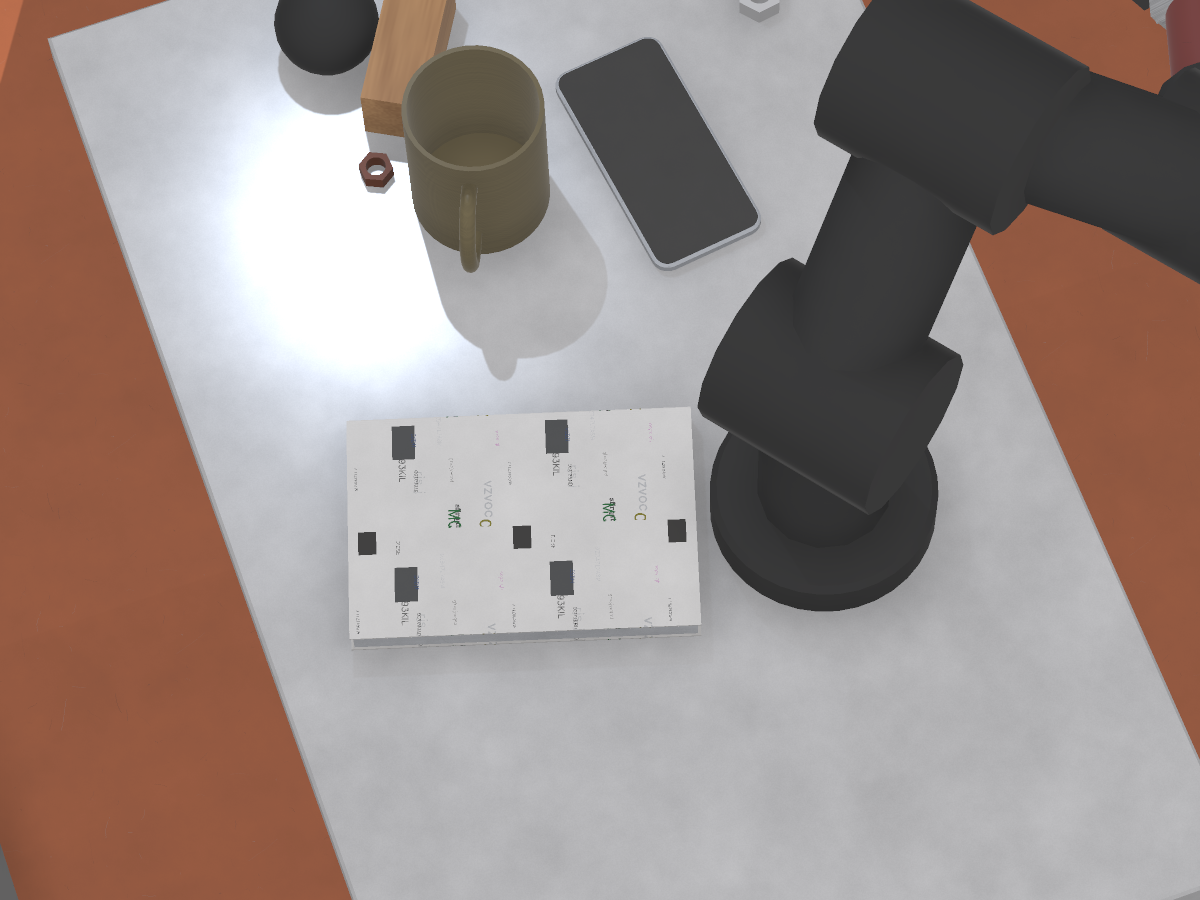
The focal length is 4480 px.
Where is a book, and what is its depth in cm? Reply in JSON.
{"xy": [522, 528], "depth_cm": 272.2}
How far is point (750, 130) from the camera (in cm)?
285.2
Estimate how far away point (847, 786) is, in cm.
266.9
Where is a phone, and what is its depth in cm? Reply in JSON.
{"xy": [658, 154], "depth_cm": 283.7}
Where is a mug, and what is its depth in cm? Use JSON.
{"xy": [476, 150], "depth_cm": 284.6}
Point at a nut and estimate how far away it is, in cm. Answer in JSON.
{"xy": [372, 161], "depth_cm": 284.2}
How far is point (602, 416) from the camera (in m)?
2.752
